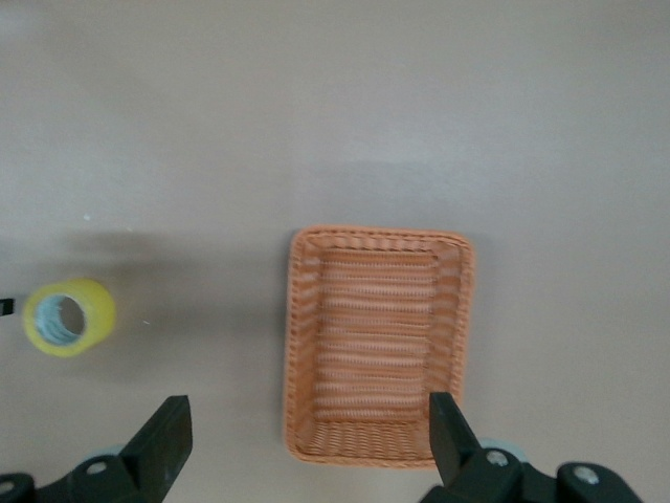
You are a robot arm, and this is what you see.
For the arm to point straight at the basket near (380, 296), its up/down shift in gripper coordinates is 5.4 centimetres down.
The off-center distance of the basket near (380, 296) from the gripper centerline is 7.9 centimetres to the right.
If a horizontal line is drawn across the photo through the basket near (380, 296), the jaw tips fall below it.
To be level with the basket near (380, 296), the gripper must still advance 43.3 centimetres.
